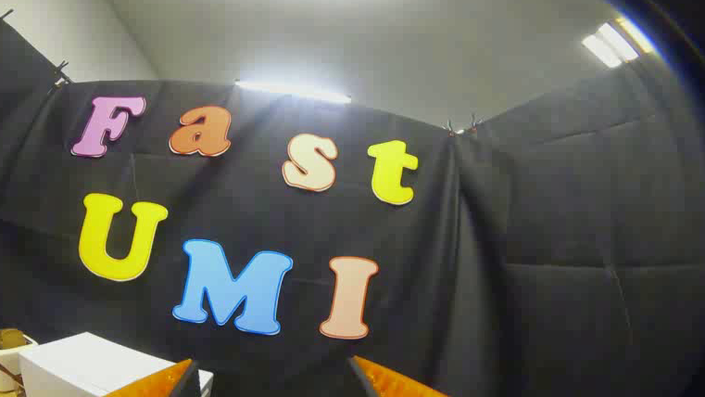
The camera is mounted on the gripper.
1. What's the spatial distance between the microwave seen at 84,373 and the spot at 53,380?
Close to 8.5 cm.
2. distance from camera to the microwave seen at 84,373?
Its depth is about 31.4 cm.
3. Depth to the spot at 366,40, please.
About 253.2 cm.
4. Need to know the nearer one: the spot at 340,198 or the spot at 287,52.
The spot at 340,198 is the nearer one.
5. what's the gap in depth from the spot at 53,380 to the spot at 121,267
The spot at 121,267 is farther by 47.8 cm.
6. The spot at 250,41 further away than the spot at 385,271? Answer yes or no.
Yes.
